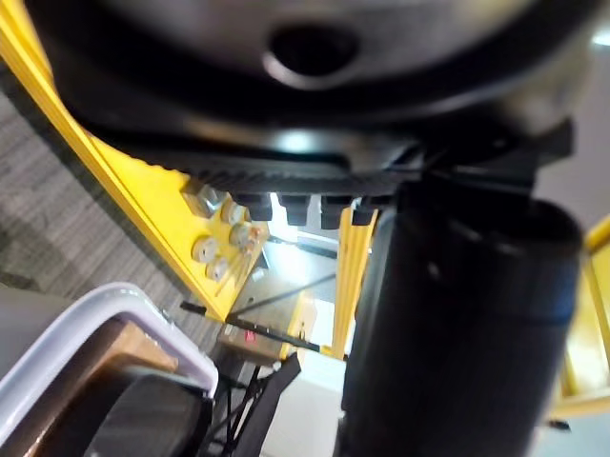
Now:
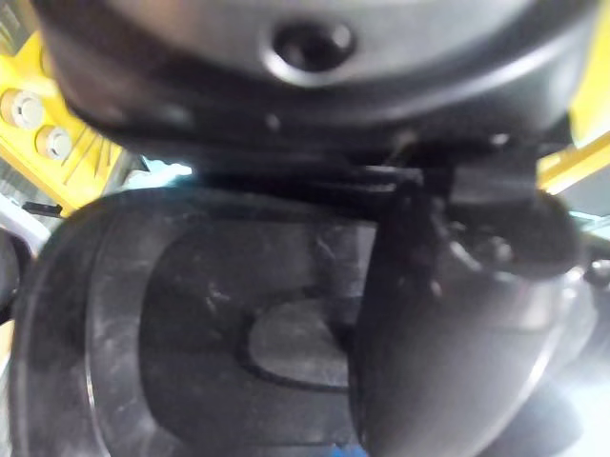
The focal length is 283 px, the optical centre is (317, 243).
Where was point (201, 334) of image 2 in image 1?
out of view
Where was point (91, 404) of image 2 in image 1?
out of view
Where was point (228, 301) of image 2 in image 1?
out of view
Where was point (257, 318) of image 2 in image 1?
out of view
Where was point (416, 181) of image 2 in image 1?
on the gripper
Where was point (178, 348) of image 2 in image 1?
out of view
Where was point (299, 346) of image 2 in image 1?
out of view
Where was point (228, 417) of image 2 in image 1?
out of view
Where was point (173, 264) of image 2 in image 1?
out of view
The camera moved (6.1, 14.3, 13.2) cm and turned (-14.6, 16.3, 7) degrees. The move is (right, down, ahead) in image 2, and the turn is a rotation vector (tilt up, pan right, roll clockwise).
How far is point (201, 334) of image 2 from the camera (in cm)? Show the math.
In image 1: out of view, so can't triangulate
Estimated depth ≈ 8.9 cm
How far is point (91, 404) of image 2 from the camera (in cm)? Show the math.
In image 1: out of view, so can't triangulate
Estimated depth ≈ 8.2 cm
